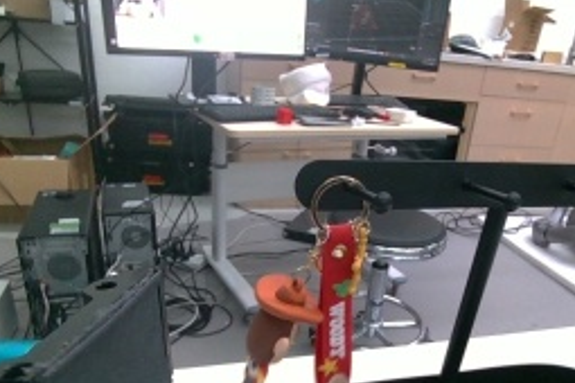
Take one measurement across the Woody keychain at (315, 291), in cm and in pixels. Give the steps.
True size ≈ 5.5 cm
Endpoints: (256, 284), (352, 296)
Size in pixels = sqrt((352 - 256)^2 + (296 - 284)^2) = 97 px
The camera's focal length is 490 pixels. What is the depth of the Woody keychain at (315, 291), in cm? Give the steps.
Distance = focal length * true size / size in pixels = 490 * 5.5 / 97 = 27.8 cm
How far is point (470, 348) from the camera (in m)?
0.483
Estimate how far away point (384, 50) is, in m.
1.748
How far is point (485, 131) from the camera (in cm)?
276.5
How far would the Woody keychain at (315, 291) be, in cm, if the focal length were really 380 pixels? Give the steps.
Distance = focal length * true size / size in pixels = 380 * 5.5 / 97 = 21.5 cm
